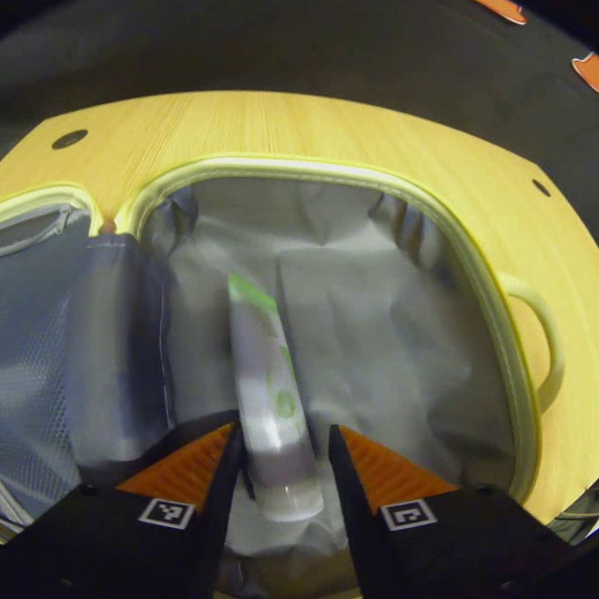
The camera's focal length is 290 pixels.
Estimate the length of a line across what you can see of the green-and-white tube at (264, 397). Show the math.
True size ≈ 3.1 cm
Endpoints: (238, 402), (299, 391)
Size in pixels = √((299 − 238)² + (402 − 391)²) = 62 px
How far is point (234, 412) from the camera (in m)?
0.15
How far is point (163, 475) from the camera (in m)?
0.08
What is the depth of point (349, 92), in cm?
36.0
